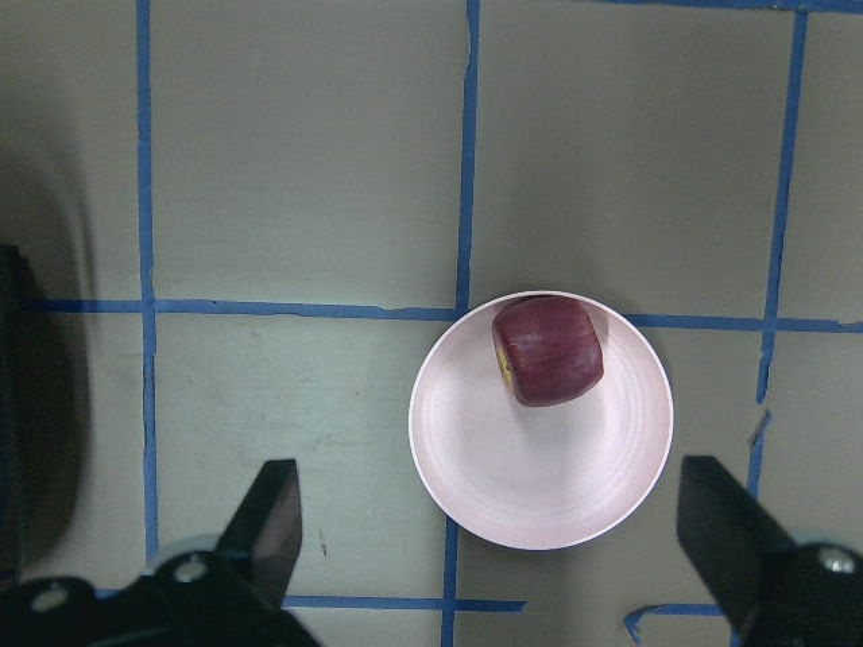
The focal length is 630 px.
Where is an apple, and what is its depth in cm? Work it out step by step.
Location: (546, 343)
Edges: (534, 297), (562, 402)
Size in the image = √((562 − 534)² + (402 − 297)²) = 109 px
Real size ≈ 7.5 cm
Depth = focal length × real size ÷ size in the image = 630 × 7.5 ÷ 109 = 43.3 cm
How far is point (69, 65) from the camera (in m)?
0.459
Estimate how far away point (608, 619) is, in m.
0.521
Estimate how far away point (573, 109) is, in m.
0.470
